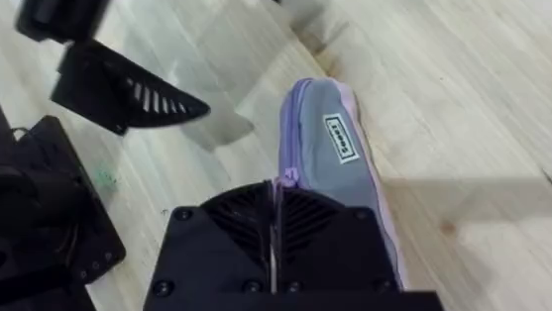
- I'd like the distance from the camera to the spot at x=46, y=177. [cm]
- Maybe 37.2 centimetres.
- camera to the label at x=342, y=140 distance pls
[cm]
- Maybe 27.2 centimetres.
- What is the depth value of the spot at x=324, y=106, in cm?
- That's 27.6 centimetres.
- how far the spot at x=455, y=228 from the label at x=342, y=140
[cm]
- About 13.1 centimetres apart.
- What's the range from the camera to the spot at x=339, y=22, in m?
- Its depth is about 0.350 metres.
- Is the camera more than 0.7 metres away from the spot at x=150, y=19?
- No
